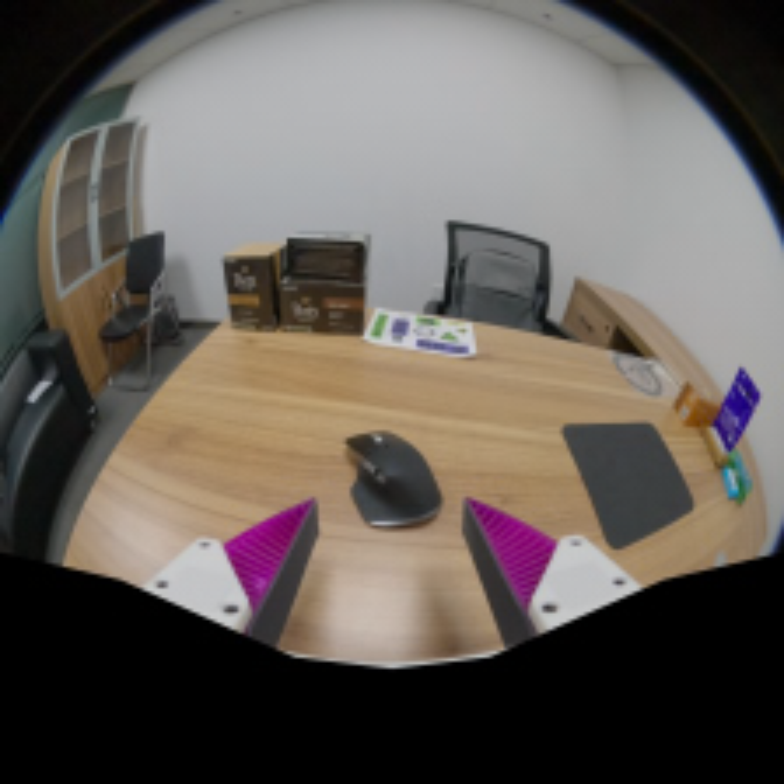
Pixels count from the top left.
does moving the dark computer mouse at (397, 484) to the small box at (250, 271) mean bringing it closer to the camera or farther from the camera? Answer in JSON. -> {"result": "farther"}
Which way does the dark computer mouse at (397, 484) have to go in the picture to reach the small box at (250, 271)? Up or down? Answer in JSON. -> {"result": "up"}
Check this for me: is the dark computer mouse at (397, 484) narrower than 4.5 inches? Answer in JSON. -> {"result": true}
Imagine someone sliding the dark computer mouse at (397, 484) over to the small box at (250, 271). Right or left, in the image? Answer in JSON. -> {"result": "left"}
